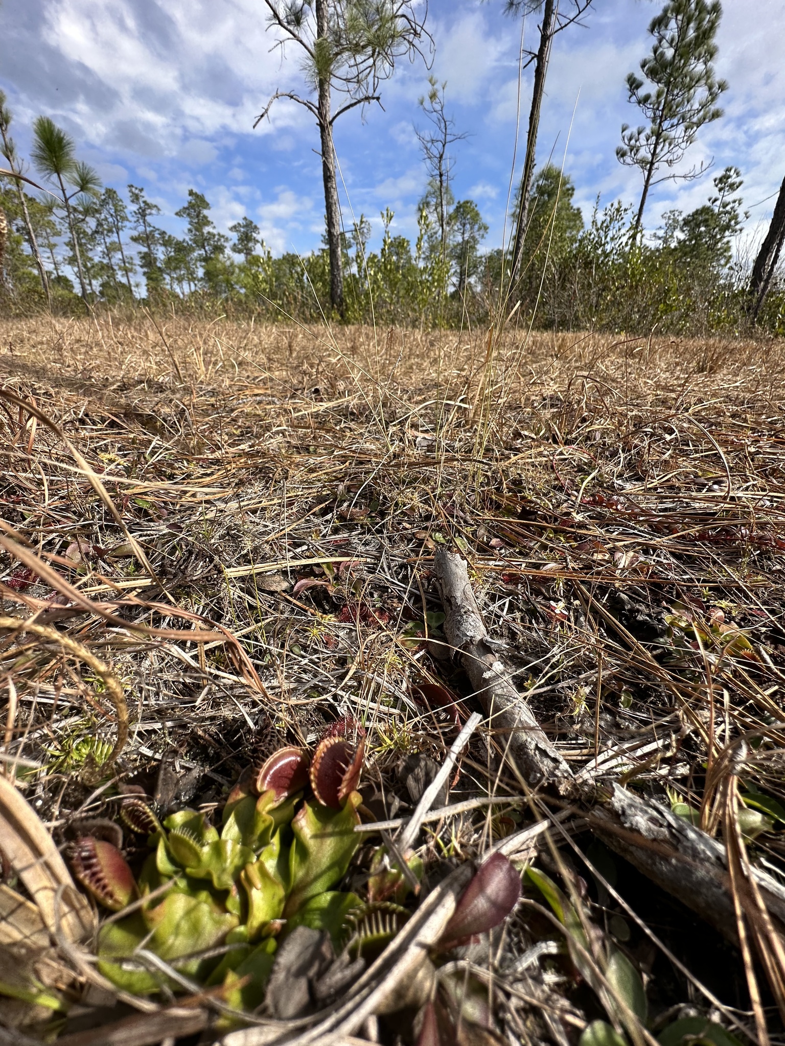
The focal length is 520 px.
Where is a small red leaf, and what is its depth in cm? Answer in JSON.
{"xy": [484, 901], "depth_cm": 15.0}
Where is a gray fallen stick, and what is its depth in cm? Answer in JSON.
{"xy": [494, 680], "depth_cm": 21.8}
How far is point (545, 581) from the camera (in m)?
0.277
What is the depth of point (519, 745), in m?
0.193
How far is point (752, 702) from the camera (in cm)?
21.7
